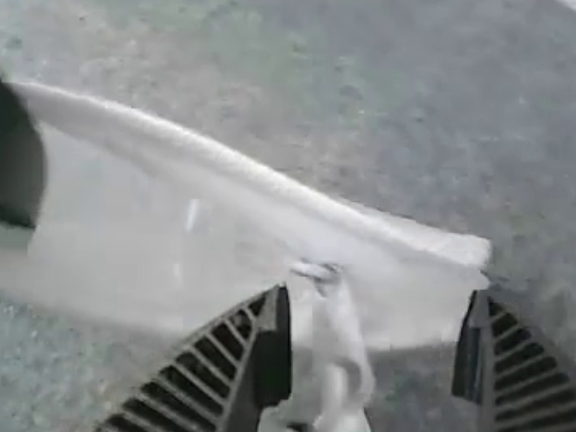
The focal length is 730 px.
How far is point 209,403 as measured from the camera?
0.332 feet

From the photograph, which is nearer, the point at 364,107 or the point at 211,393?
the point at 211,393

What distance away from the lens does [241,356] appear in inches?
4.44

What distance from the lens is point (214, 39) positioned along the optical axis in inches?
17.70

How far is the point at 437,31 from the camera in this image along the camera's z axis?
42.0cm

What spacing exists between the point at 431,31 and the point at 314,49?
7.0 cm

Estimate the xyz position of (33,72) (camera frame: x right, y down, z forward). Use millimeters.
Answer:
(-154, -88, 455)

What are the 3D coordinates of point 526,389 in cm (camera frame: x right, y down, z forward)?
(3.2, 2.3, 9.7)

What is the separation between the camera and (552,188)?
0.330m

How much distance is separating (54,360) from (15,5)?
0.291 metres

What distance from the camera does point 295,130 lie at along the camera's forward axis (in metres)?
0.388

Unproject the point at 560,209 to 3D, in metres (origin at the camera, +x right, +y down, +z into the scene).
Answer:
(0.123, -0.003, 0.322)

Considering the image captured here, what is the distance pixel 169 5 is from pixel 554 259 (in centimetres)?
30.4

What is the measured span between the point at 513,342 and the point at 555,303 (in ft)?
0.662

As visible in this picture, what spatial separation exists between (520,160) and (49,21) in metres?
0.321

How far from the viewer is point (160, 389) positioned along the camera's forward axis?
0.103m

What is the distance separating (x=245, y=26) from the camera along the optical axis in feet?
1.489

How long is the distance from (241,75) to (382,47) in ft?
0.276

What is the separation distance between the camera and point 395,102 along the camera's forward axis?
38.7 centimetres
